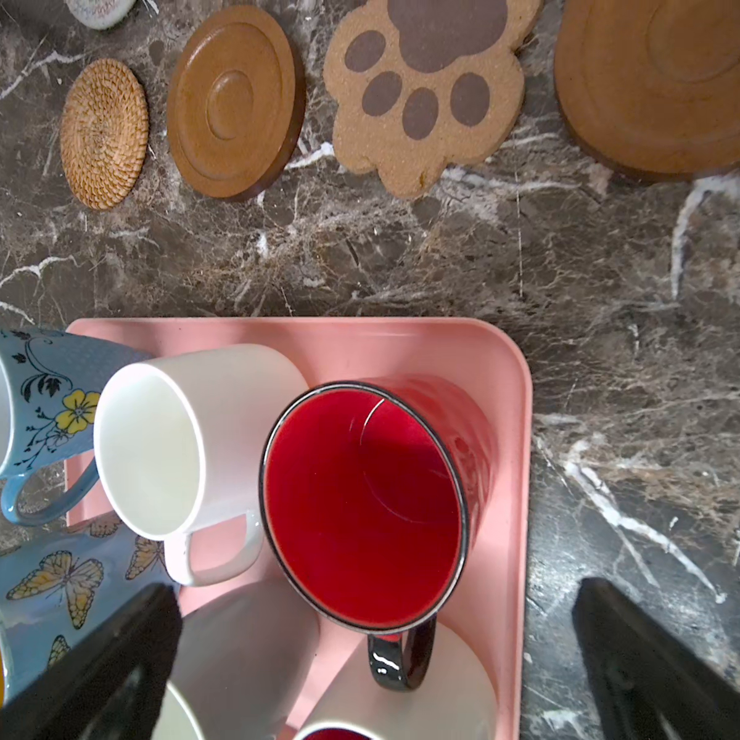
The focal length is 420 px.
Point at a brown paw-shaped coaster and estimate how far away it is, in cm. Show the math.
Pixel: (425, 81)
Edges: (335, 98), (522, 98)
Apparent span = 522 - 335 = 187 px
True span ~ 10.4 cm
Distance from the camera = focal length * true span / apparent span = 420 * 10.4 / 187 = 23.4 cm
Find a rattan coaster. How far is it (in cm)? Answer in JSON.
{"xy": [104, 116], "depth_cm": 32.7}
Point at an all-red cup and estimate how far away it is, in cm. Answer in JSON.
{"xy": [375, 473], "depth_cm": 23.6}
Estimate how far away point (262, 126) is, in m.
0.260
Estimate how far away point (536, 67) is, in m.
0.202
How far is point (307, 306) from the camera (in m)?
0.264
